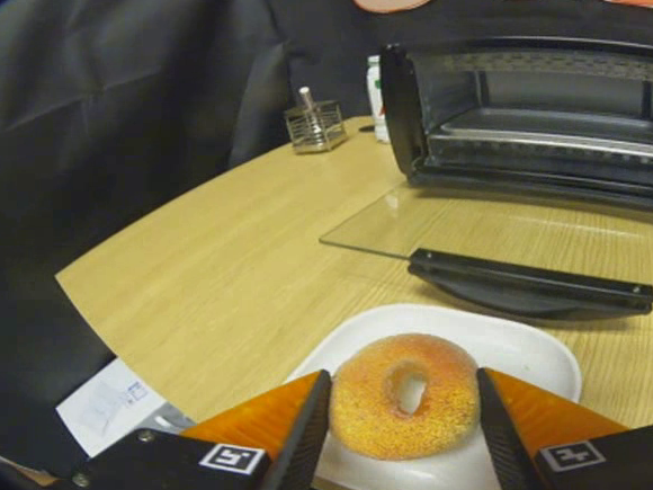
distance from the wooden table near 215,281 to the white plate near 513,353 is roughly 25.9 cm
From where the picture was taken, pixel 631,165 is about 21.3 cm away.
Subtracting the depth of the wooden table near 215,281 from that of pixel 268,11 gives 52.5 cm.
From the viewpoint of this photo, the white plate near 513,353 is 16.6 cm away.
Seen from the camera, pixel 351,97 lies at a depth of 95.9 cm.
Subtracting the depth of pixel 322,235 from that of pixel 312,192 gives 10.4 cm.
Pixel 213,189 lies at roughly 56.8 cm from the camera.
